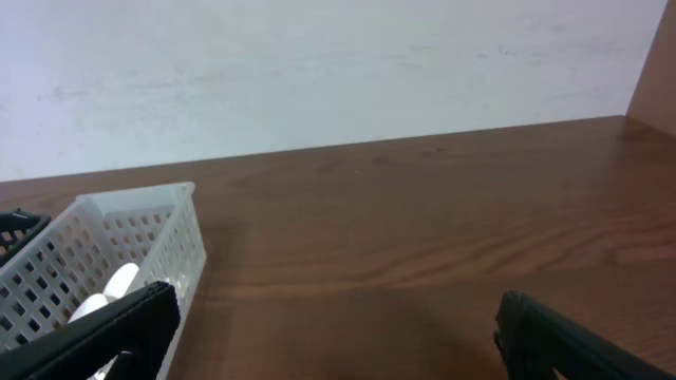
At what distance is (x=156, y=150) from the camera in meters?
0.612

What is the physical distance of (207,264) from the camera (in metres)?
0.382

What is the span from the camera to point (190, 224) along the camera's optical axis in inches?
13.41

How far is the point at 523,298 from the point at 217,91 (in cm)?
56.5

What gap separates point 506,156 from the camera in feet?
1.714

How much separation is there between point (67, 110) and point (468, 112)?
68.3cm

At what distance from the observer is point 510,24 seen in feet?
1.744

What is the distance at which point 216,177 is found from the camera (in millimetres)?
563

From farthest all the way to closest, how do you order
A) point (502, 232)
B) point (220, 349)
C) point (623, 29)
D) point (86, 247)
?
point (623, 29), point (502, 232), point (86, 247), point (220, 349)

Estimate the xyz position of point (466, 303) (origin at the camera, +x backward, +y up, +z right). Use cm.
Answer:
(-29.9, -10.1, 11.5)

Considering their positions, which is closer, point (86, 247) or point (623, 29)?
point (86, 247)

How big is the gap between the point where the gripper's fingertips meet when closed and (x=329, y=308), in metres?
0.228

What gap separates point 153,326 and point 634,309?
35.2 centimetres

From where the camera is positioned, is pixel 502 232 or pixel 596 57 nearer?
pixel 502 232

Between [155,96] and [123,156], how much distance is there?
14.0 cm

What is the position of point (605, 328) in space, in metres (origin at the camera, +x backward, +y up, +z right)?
(-0.264, -0.109, 0.211)

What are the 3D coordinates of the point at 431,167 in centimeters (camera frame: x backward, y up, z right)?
(-51.8, 3.2, 14.6)

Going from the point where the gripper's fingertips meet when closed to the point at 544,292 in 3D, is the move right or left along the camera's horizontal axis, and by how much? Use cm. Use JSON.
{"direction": "right", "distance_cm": 18.5}

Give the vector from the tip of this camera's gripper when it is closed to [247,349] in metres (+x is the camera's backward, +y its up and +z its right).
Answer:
(-0.188, -0.099, -0.072)

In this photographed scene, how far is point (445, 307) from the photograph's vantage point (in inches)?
11.72

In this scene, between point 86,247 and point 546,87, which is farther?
point 546,87

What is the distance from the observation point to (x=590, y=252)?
13.16 inches

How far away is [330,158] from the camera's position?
58.1cm

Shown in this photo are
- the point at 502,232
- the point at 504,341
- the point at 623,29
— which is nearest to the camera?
the point at 504,341

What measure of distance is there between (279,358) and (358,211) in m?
0.210

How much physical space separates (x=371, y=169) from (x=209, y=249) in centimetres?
26.1

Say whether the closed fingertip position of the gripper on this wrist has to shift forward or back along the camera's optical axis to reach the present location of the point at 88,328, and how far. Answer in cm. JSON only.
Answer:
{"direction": "back", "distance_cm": 2.5}
